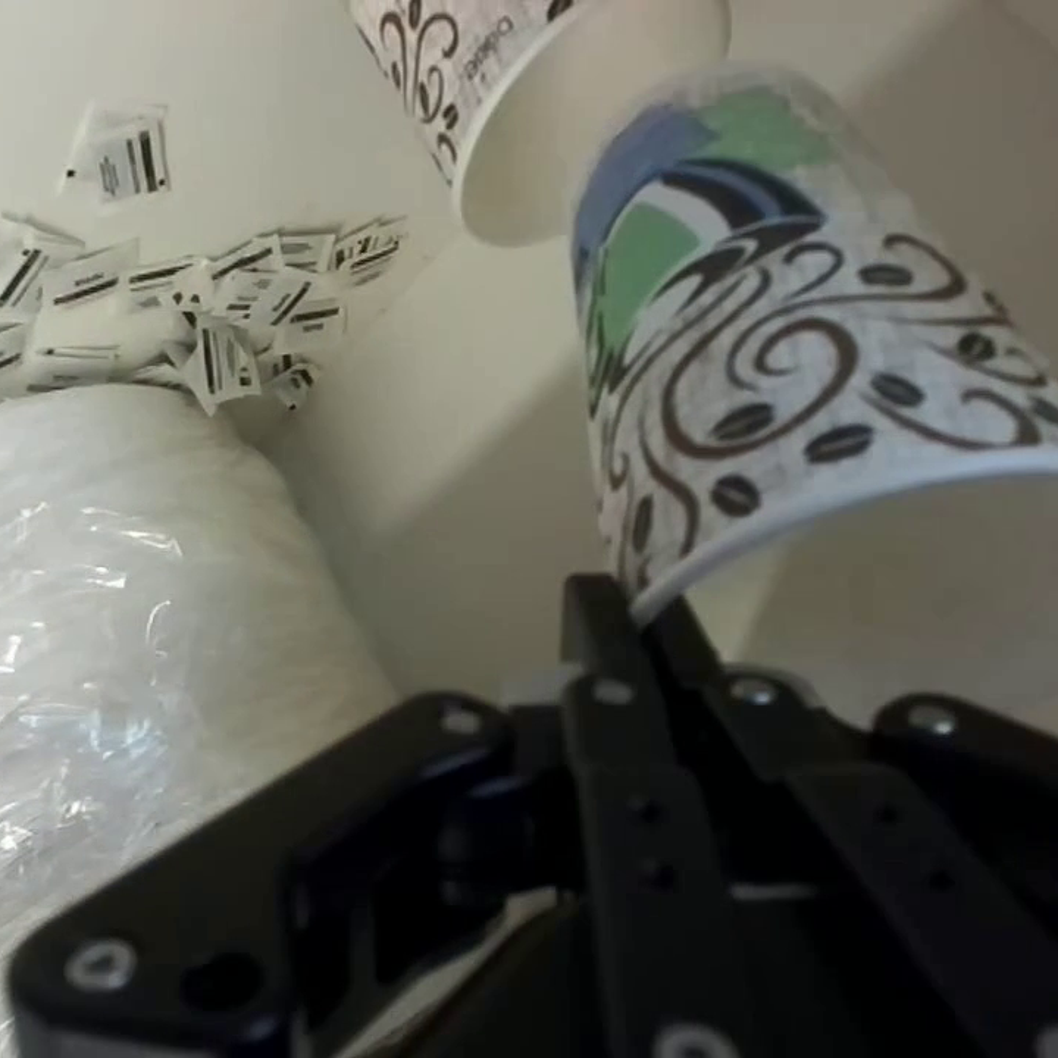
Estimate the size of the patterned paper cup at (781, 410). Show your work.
Actual span ≈ 12.3 cm
Opposite edges: (583, 191), (1039, 696)
Span in pixels = √((1039 - 583)² + (696 - 191)²) = 680 px
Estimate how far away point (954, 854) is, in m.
0.091
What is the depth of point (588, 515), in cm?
48.7
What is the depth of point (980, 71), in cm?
40.1
